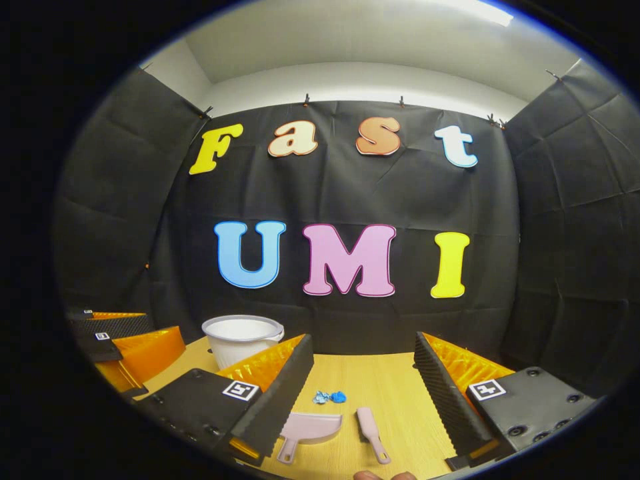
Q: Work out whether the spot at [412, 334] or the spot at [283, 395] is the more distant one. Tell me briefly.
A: That's the spot at [412, 334].
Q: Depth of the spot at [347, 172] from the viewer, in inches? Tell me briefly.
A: 33.4 inches.
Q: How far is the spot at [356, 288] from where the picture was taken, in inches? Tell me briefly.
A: Somewhere near 30.1 inches.
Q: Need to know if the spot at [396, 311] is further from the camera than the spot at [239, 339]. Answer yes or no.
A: yes
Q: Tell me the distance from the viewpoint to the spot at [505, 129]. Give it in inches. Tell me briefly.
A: The spot at [505, 129] sits about 28.7 inches away.
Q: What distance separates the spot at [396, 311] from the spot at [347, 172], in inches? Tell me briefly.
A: About 26.2 inches.
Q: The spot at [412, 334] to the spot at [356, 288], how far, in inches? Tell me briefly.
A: Looks like 12.5 inches.
